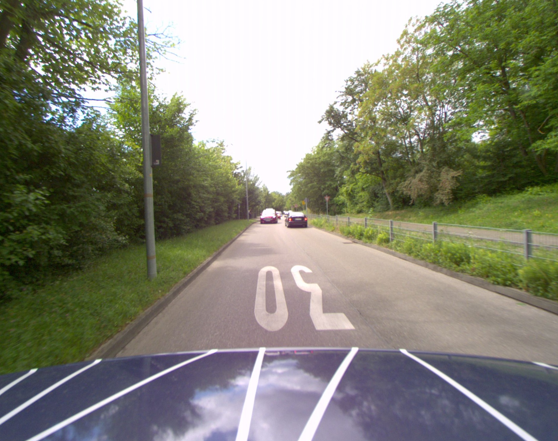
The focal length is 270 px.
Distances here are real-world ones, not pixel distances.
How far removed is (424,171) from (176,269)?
63.1ft

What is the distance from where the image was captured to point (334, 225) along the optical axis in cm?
1821

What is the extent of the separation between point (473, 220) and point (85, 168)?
1850 cm

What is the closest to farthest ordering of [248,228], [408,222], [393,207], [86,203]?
[86,203] < [408,222] < [248,228] < [393,207]

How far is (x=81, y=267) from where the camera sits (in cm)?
641

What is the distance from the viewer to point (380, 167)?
93.0ft

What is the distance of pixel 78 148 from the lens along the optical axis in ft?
18.1

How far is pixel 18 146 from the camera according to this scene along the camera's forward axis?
3544mm

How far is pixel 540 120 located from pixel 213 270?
21151mm

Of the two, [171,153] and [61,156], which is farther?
[171,153]

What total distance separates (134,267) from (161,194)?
5320 millimetres

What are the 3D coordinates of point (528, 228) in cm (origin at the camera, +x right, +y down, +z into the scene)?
(1067, 33, 1252)

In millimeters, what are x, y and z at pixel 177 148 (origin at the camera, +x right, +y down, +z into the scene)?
(-4129, -2909, 10691)

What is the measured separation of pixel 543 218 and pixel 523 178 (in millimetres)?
7556

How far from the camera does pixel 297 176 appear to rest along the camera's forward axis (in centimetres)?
4607

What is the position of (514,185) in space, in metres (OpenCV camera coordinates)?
(15.64, -2.36, 19.21)

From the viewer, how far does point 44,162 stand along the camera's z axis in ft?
13.7

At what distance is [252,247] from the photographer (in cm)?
1200

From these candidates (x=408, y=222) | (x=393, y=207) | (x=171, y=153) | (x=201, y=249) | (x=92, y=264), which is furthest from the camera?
(x=393, y=207)

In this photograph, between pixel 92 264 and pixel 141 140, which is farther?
pixel 92 264

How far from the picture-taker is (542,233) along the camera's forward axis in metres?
11.6

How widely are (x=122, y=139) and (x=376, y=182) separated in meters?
30.4
